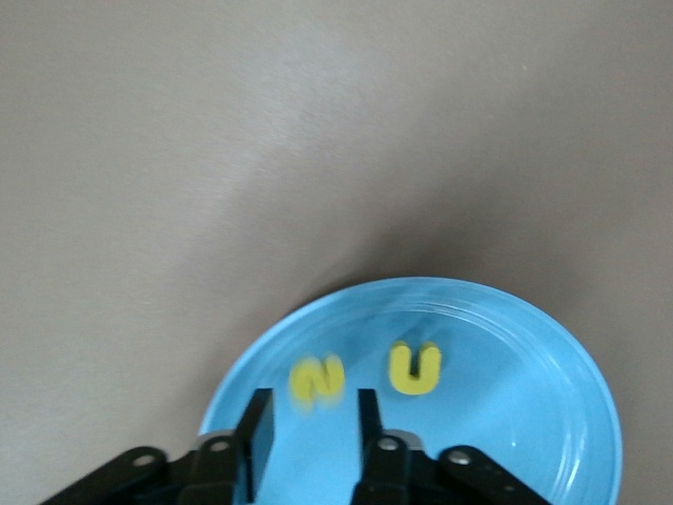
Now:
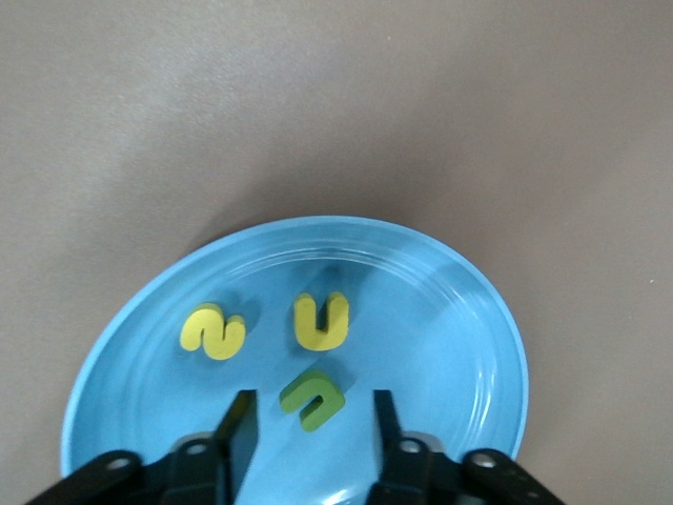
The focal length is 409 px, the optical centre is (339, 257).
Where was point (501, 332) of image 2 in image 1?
[591, 393]
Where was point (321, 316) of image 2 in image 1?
[414, 362]
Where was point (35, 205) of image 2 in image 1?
[187, 256]
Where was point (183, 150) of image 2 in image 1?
[303, 214]
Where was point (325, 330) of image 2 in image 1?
[417, 376]
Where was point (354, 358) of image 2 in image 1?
[444, 405]
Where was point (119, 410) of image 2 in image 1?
hidden
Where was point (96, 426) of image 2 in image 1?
hidden
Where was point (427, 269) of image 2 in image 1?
[516, 327]
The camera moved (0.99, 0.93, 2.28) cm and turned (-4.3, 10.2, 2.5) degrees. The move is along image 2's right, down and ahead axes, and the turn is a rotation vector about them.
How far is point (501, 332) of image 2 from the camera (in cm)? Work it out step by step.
Match in image 1: (591, 393)
Lens distortion: small
Without the rotation = (591, 393) rotated by (4.3, -10.2, -2.5) degrees = (500, 341)
Shift in y = 341 - 332 = 9 px, too small to triangulate
Depth ≈ 18.7 cm
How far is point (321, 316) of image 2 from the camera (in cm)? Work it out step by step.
Match in image 1: (414, 362)
Lens distortion: small
Without the rotation = (414, 362) rotated by (4.3, -10.2, -2.5) degrees = (343, 327)
Shift in x = 343 - 321 = 22 px
Pixels from centre = 343 - 339 = 4 px
Depth = (focal length * move right - pixels from centre * move ahead) / shift = (409 * 0.99 - 4 * 2.28) / 22 = (404.91 - 9.12) / 22 = 395.79 / 22 = 18.0 cm
